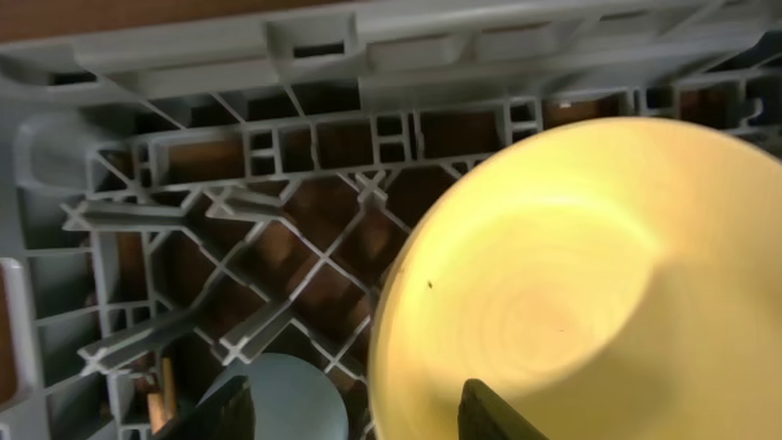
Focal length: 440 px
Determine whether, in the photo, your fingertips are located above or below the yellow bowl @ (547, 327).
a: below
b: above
a
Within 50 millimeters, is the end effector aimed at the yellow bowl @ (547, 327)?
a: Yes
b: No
b
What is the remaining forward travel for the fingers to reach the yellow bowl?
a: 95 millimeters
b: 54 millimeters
b
